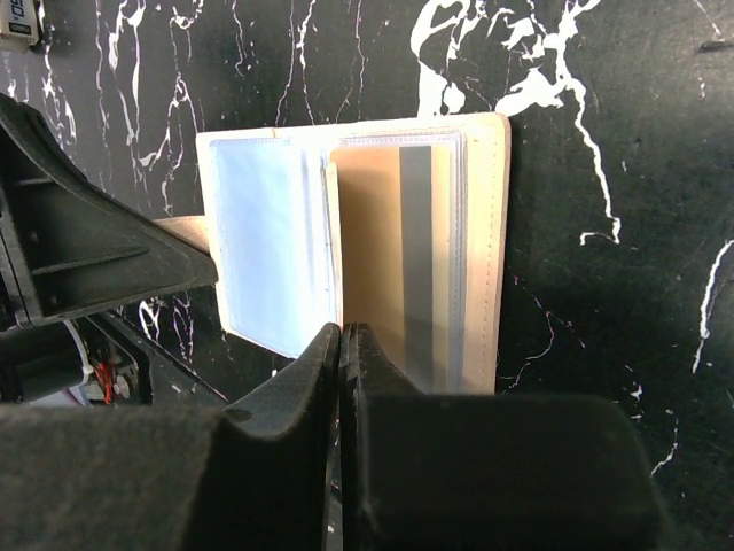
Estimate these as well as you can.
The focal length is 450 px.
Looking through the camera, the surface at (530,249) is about 136 mm away.
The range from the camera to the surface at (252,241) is 206 mm.
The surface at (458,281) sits 147 mm from the camera.
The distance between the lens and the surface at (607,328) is 128 mm.
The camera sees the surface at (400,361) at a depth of 169 mm.
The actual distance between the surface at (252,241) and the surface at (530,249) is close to 123 mm.
